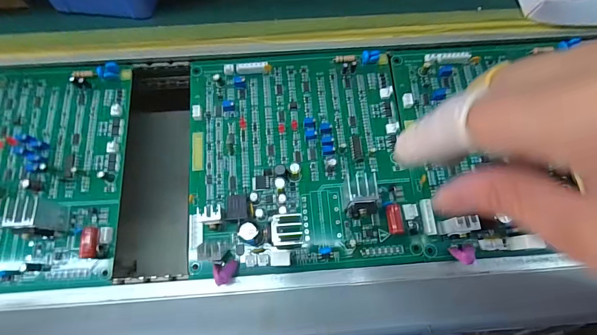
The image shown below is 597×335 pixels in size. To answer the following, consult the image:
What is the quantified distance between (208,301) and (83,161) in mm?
236

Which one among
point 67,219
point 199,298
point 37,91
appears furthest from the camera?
point 199,298

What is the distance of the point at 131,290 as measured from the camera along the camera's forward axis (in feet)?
1.26

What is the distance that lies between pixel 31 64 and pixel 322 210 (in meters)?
0.29

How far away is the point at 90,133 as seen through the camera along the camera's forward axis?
11.11 inches

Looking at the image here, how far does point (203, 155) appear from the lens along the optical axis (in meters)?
0.28

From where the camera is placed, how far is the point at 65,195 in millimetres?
266

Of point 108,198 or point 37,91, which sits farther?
point 37,91

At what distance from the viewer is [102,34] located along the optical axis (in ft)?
0.99

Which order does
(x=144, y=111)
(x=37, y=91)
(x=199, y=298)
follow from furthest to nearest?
(x=199, y=298)
(x=144, y=111)
(x=37, y=91)

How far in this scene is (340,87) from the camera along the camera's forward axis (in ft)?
0.97

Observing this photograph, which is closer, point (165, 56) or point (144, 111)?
point (165, 56)

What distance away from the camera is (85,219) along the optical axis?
26.1cm

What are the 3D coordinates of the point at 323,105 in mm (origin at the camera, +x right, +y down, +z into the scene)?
(22, -54, 290)

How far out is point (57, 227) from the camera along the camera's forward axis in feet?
0.84

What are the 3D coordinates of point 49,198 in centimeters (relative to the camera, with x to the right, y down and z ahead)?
(-19.7, 2.4, 26.5)

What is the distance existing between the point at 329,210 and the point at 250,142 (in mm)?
87

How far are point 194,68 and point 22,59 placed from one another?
0.15 m

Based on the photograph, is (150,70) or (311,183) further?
(150,70)

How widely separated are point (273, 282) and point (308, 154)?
230 mm

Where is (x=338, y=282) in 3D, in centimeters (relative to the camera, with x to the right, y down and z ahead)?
(5.1, 14.5, 42.0)

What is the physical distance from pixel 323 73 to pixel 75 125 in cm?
21.9

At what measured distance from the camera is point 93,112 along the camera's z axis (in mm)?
288
